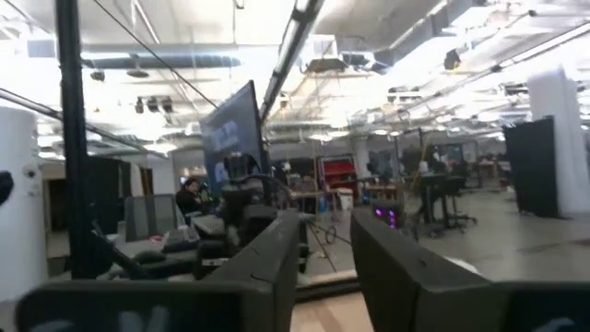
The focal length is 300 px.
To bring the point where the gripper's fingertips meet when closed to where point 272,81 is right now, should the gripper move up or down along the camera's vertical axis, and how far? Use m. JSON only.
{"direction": "up", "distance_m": 1.326}

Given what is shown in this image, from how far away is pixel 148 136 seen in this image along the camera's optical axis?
4882 mm

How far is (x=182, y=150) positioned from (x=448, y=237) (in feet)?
14.216

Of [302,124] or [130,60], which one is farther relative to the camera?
[302,124]

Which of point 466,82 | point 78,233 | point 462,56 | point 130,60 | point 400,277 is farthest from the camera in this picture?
point 466,82

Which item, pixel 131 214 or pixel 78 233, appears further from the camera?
pixel 131 214

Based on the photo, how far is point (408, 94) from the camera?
206.30 inches

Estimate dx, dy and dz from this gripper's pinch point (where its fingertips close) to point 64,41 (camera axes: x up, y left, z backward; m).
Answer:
(0.303, 0.531, -0.556)

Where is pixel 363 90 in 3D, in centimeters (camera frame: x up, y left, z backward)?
(134.7, -119.6, -525.1)

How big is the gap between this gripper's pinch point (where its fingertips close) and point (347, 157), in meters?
5.123

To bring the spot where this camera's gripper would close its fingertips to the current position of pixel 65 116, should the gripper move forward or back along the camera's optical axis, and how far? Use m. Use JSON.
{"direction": "forward", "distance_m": 0.546}

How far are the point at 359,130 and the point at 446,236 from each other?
85.32 inches

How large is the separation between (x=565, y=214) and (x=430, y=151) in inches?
82.08

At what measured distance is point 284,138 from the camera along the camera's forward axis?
517.6 centimetres

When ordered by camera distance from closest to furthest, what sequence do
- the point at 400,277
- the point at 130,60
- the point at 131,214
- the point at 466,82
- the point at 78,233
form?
the point at 400,277, the point at 78,233, the point at 131,214, the point at 130,60, the point at 466,82

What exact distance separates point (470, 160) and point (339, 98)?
8.193ft

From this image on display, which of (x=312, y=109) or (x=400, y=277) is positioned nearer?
(x=400, y=277)

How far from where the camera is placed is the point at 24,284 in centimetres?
325.5

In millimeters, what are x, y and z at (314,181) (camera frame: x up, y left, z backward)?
(-230, -326, -5077)

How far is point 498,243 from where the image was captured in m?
3.787

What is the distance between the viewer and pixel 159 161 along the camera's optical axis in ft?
16.115

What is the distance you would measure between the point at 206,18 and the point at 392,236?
4.246 meters

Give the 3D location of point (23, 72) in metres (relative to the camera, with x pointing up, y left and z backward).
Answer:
(1.135, 3.243, -3.536)

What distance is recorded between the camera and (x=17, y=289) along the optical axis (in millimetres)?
3208

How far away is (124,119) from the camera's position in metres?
4.775

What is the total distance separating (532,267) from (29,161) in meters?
5.644

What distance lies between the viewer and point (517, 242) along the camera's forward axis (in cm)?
380.3
